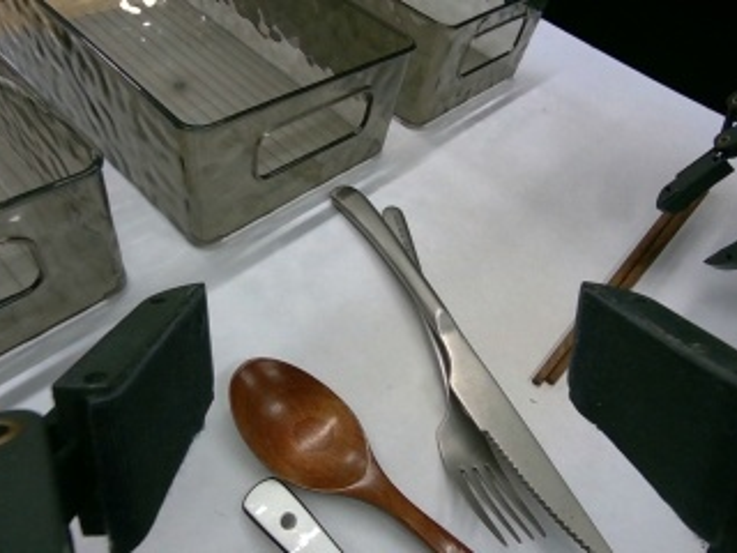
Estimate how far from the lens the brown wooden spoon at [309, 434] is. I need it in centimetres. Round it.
About 20 centimetres.
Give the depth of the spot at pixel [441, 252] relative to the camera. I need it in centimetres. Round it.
About 30 centimetres.
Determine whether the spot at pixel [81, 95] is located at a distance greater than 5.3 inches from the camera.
Yep.
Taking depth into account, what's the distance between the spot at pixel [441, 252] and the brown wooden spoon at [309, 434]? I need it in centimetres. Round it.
About 14 centimetres.
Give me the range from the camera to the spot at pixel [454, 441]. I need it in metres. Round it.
About 0.22 metres.
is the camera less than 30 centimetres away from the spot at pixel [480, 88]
Nope.
